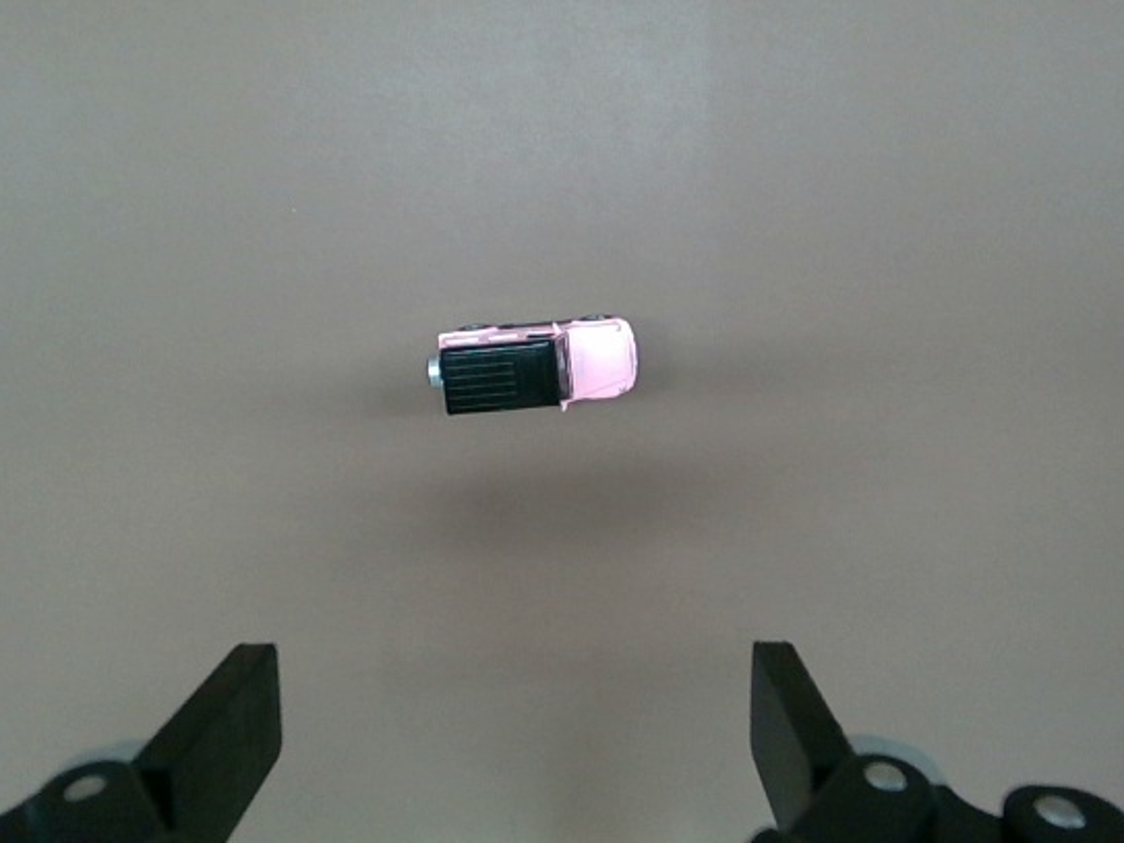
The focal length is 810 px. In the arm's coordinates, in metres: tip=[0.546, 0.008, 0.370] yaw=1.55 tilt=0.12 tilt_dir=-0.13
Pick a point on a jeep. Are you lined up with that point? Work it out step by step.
Jeep: at (533, 367)
Spot straight below the gripper: (557, 341)
Offset right in the image ≈ -0.016 m
Offset up in the image ≈ -0.014 m
Image right, in the arm's axes = (cos(yaw), sin(yaw)) = (cos(1.55), sin(1.55)) = (0.021, 1.000)
Image up, in the arm's axes = (-sin(yaw), cos(yaw)) = (-1.000, 0.021)
Move = offset right * image right + offset up * image up = -0.016 * (0.021, 1.000) + (-0.014) * (-1.000, 0.021) = (0.014, -0.016) m
Goal = tip + move = (0.546, 0.008) + (0.014, -0.016) = (0.560, -0.008) m
Distance to move = sqrt(0.014^2 + (-0.016)^2) = 0.021 m
Lined up (within 0.02 m)? 0.021 >= 0.02, so no
